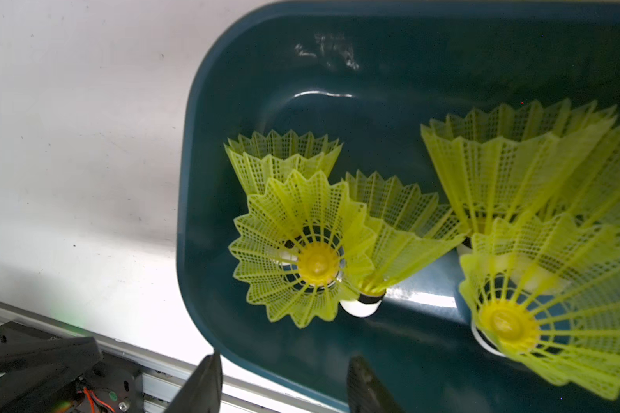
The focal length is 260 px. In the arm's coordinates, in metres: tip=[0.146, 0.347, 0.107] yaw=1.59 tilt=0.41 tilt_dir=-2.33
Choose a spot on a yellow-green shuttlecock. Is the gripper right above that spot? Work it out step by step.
Yellow-green shuttlecock: pixel (300, 248)
Spot straight below the gripper: (303, 309)
Gap right in the picture ≈ -0.004 m
Gap up in the picture ≈ 0.026 m
Picture right, in the arm's axes = (cos(yaw), sin(yaw)) = (cos(1.59), sin(1.59)) = (-0.019, 1.000)
Picture up, in the arm's axes = (-sin(yaw), cos(yaw)) = (-1.000, -0.019)
Move = gap right * picture right + gap up * picture up = -0.004 * (-0.019, 1.000) + 0.026 * (-1.000, -0.019) = (-0.026, -0.004) m
New position = tip + move = (0.146, 0.347) + (-0.026, -0.004) = (0.120, 0.343) m
Length of the move = sqrt((-0.026)^2 + (-0.004)^2) = 0.026 m
Lined up (within 0.02 m)? 0.026 >= 0.02, so no
